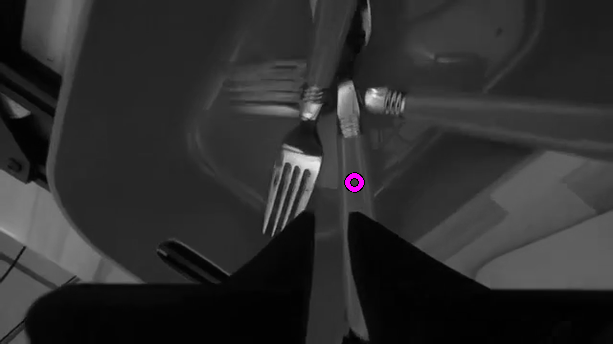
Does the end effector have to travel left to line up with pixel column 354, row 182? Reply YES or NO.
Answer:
NO
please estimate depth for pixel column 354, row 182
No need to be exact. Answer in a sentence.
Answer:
Seen from the camera, pixel column 354, row 182 lies at a depth of 6 inches.
